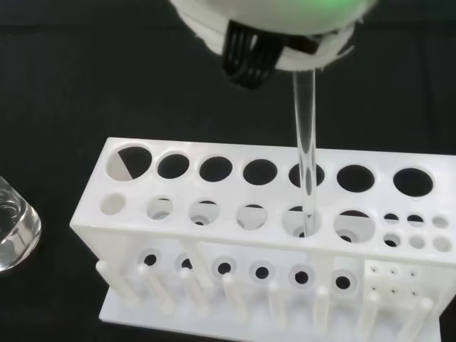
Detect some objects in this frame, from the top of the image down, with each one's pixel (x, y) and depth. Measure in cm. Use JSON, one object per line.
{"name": "glass beaker", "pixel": [20, 224], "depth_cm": 35.0}
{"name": "white test tube rack", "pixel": [201, 239], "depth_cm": 25.4}

